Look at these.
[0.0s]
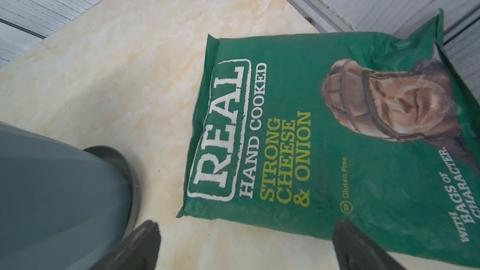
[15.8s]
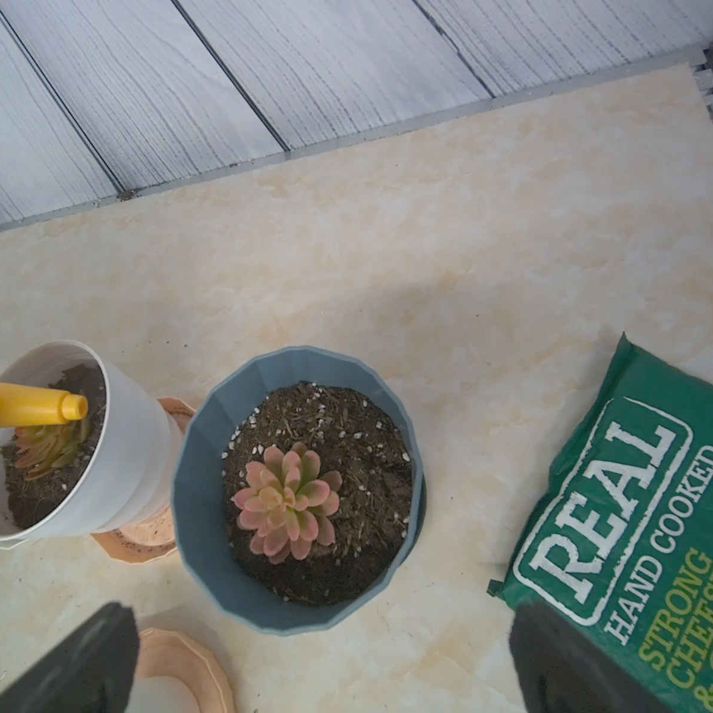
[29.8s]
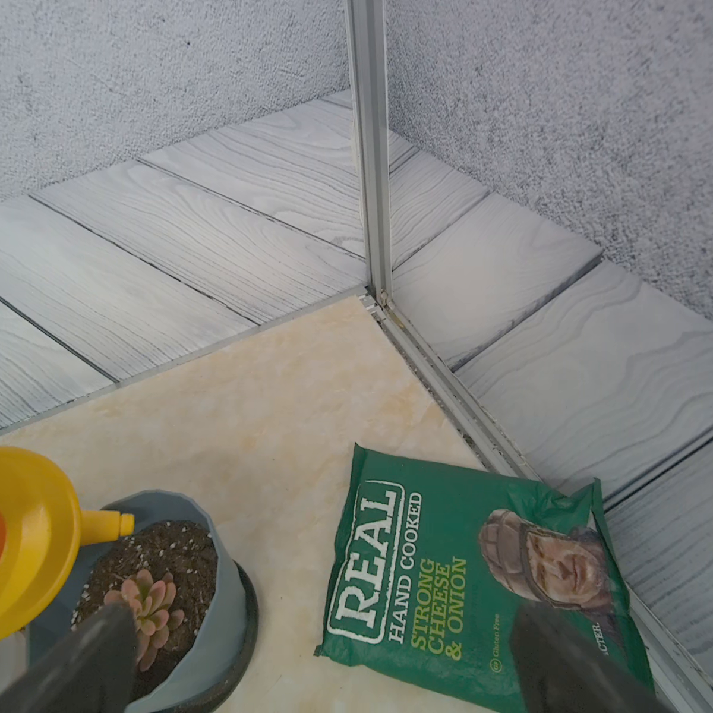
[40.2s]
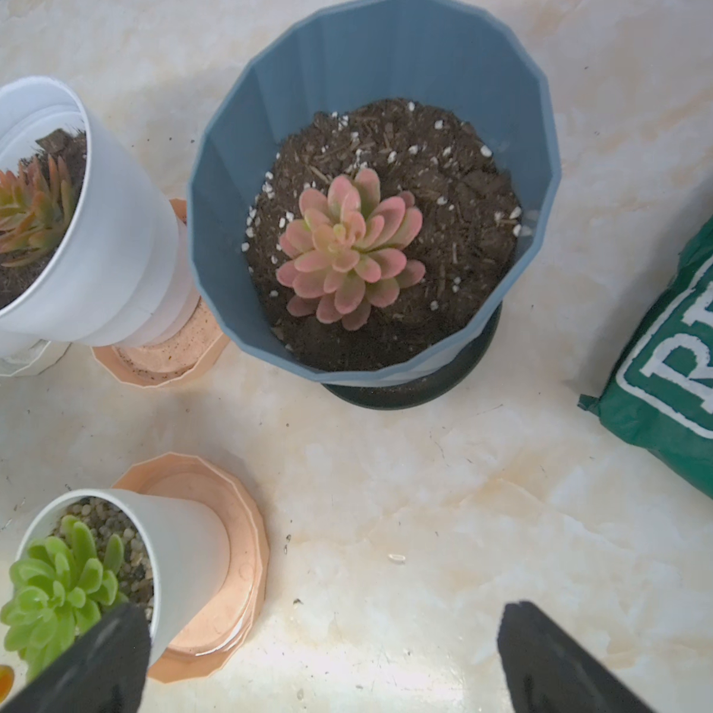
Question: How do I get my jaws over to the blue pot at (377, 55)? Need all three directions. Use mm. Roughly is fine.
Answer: Right 20 mm, up 126 mm, forward 138 mm.

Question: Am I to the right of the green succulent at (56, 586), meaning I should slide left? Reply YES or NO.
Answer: YES.

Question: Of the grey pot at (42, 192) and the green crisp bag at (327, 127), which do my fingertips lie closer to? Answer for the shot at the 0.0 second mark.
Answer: The green crisp bag.

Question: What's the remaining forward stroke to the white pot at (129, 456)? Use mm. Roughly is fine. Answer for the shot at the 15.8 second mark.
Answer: ~153 mm.

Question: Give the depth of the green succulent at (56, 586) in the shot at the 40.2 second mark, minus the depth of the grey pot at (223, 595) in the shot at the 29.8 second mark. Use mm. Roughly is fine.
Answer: -103 mm.

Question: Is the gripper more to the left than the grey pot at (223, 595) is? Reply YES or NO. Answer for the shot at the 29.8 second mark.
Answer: NO.

